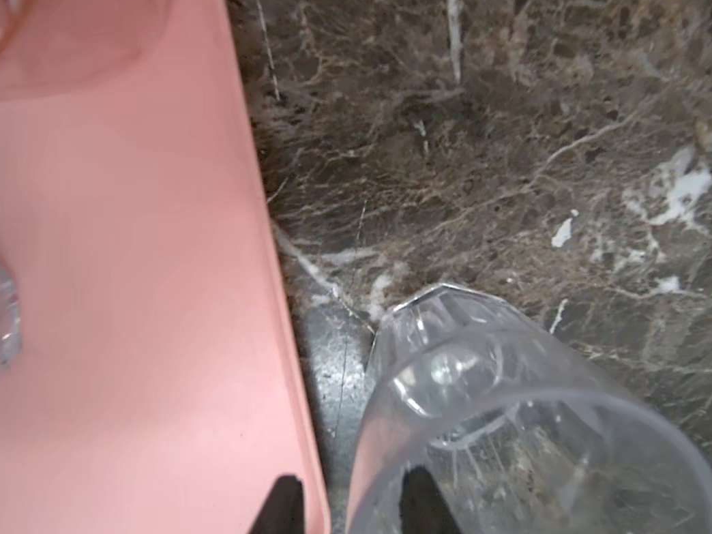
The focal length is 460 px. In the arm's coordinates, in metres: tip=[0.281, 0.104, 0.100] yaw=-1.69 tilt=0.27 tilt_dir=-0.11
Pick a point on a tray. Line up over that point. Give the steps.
Tray: pixel (70, 507)
Where the gripper would land: (349, 498)
Error right in the picture ~ -0.118 m
Error up in the picture ~ -0.075 m
Picture right, in the arm's axes = (cos(yaw), sin(yaw)) = (cos(-1.69), sin(-1.69)) = (-0.119, -0.993)
Picture up, in the arm's axes = (-sin(yaw), cos(yaw)) = (0.993, -0.119)
Move = error right * picture right + error up * picture up = -0.118 * (-0.119, -0.993) + (-0.075) * (0.993, -0.119) = (-0.060, 0.126) m
Goal = tip + move = (0.281, 0.104) + (-0.060, 0.126) = (0.221, 0.230) m
Distance to move = sqrt((-0.060)**2 + 0.126**2) = 0.140 m
Already lined up (within 0.02 m)? 0.140 >= 0.02, so no
